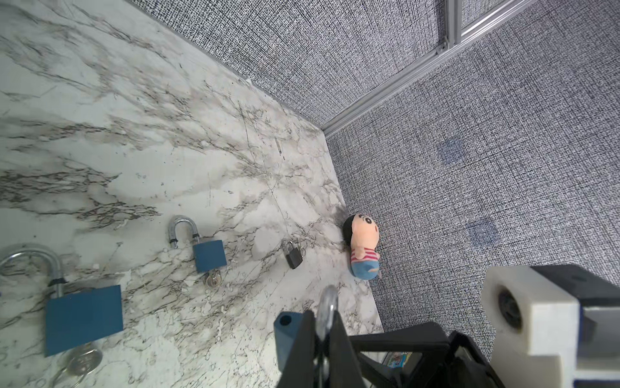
[request] Estimate how far point (x=534, y=102) lies from point (x=350, y=169) in the physical scene.
[reply] 52 centimetres
[request] Please determine how far apart point (x=99, y=321) and point (x=301, y=66) are.
[reply] 61 centimetres
[request] I want to know how far point (x=462, y=325) is from the camera.
[reply] 61 centimetres
[request] Let me know the depth of point (x=350, y=169).
[reply] 82 centimetres
